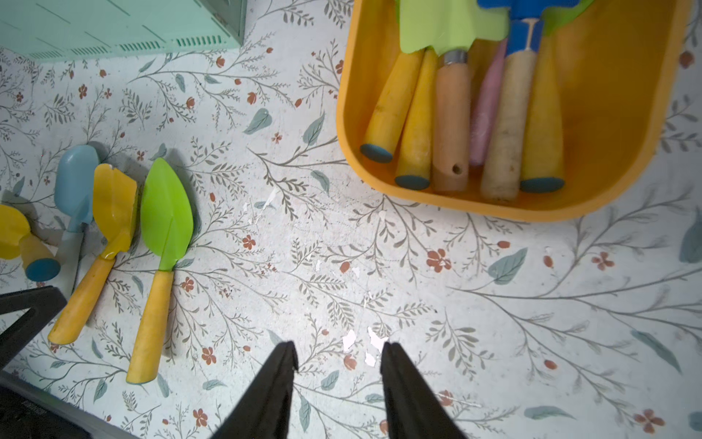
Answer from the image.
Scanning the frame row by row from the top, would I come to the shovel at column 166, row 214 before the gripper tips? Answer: yes
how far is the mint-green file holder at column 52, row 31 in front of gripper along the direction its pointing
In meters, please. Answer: 0.251
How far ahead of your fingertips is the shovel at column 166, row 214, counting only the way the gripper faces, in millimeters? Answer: 175
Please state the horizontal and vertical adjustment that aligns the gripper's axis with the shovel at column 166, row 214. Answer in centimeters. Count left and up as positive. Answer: (+19.0, -3.0)
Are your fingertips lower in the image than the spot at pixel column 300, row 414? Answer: no
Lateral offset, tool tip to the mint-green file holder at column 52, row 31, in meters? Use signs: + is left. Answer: +0.310
